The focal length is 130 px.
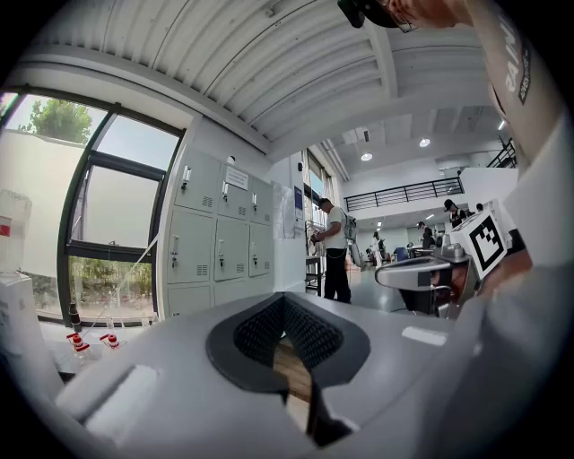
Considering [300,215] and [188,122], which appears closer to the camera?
[188,122]

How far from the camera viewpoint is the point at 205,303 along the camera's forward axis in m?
0.717

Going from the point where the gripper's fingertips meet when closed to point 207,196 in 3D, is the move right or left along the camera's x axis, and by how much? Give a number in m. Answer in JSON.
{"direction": "left", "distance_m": 0.536}

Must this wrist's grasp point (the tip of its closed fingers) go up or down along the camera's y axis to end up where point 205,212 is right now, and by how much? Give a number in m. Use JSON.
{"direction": "up", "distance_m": 0.157}

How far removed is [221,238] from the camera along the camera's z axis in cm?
88.1

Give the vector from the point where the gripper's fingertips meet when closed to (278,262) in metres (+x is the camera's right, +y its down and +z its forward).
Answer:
(-0.077, 0.284, 1.183)

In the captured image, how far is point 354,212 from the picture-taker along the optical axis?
6.818m

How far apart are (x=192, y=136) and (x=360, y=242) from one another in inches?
289.78

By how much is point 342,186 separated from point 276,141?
6.393 metres

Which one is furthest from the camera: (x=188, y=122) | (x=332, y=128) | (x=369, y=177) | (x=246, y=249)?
(x=369, y=177)

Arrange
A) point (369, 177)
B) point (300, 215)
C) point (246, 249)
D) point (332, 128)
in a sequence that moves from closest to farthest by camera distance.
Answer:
1. point (246, 249)
2. point (332, 128)
3. point (300, 215)
4. point (369, 177)

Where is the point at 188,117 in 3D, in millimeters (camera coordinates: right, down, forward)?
(-1123, -1278, 1108)

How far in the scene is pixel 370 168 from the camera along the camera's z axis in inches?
269.51

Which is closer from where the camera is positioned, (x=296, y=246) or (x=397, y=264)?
(x=397, y=264)

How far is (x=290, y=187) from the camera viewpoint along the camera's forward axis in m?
2.703

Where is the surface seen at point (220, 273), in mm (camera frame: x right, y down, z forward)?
(-439, 311, 832)

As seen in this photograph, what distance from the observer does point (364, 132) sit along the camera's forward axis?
414.6cm

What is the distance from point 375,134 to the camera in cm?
459.7

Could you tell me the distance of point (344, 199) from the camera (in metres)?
7.373

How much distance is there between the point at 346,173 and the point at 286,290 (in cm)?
772.2

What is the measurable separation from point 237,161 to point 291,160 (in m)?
1.639

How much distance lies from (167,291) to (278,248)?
3.157ft

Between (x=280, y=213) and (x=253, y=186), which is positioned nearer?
(x=253, y=186)

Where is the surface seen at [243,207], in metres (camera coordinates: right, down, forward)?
(-0.345, -0.166, 1.077)

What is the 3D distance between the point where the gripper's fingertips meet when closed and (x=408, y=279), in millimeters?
143

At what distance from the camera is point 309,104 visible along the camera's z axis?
143.3cm

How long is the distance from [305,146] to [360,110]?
0.928 m
